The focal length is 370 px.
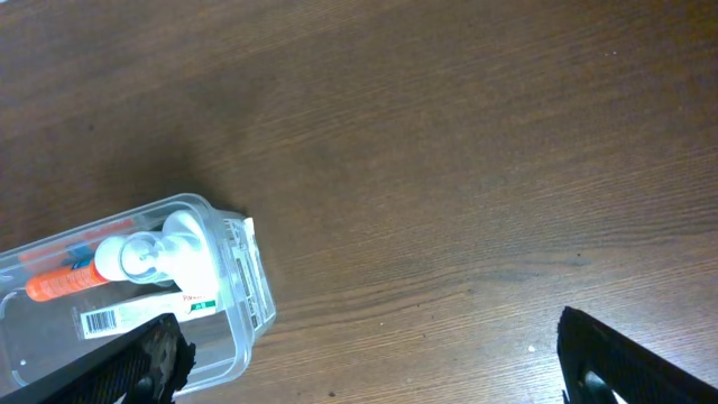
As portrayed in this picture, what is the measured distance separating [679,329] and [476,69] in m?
0.282

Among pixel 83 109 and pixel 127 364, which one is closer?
pixel 127 364

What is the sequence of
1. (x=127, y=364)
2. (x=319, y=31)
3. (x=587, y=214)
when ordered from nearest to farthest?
(x=127, y=364)
(x=587, y=214)
(x=319, y=31)

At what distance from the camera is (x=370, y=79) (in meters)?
0.346

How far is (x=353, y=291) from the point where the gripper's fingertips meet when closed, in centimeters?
24.7

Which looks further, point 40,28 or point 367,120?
point 40,28

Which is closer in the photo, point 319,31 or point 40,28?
point 319,31

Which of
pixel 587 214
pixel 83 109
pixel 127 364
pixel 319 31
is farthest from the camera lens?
pixel 83 109

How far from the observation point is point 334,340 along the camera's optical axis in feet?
1.105

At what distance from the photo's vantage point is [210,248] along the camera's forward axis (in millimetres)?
255

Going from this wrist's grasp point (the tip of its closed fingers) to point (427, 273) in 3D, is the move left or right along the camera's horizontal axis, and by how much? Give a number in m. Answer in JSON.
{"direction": "right", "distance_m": 0.066}

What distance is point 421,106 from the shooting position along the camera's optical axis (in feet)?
1.112

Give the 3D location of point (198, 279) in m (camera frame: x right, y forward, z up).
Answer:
(-0.112, 0.258, -0.056)

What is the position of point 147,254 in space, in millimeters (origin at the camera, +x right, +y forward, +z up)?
(-140, 243, -36)

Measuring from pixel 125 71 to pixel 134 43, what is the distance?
31 mm

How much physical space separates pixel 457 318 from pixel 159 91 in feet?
1.201

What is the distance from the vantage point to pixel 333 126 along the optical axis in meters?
0.347

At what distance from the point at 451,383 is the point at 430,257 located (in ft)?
0.370

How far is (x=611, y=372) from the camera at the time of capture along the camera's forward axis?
0.230 feet

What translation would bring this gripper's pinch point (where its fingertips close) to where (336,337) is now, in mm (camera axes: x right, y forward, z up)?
(-18, 242, -92)

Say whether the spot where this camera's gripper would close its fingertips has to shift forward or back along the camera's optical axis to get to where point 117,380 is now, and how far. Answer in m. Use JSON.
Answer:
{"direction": "back", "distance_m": 0.027}

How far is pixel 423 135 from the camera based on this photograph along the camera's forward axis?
13.28 inches

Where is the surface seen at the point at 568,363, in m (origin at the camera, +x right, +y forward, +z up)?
(0.049, 0.084, -0.038)

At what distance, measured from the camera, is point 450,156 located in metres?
0.333

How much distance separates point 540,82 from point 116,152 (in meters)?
0.420

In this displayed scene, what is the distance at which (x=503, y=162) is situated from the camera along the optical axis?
328 mm

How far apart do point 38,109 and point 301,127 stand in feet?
0.951
